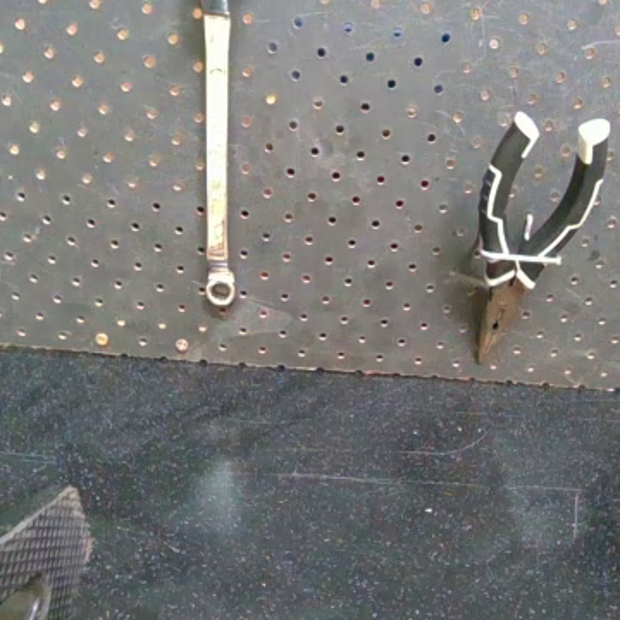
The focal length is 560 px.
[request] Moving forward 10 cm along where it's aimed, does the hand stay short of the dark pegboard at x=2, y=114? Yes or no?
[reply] Yes.
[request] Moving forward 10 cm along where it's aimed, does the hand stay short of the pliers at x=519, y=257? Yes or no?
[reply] Yes.
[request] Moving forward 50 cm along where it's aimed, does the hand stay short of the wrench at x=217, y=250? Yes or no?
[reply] No.
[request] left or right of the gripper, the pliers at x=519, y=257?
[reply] Right.
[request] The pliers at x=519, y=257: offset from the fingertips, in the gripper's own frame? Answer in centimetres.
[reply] Right: 8.3 cm; down: 3.5 cm; forward: 22.0 cm.
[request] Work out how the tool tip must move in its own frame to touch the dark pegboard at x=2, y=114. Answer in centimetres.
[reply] Left: 20.2 cm; up: 3.5 cm; forward: 23.8 cm.
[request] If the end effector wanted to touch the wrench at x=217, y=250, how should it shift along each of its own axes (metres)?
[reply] Left: 0.089 m; down: 0.042 m; forward: 0.238 m.
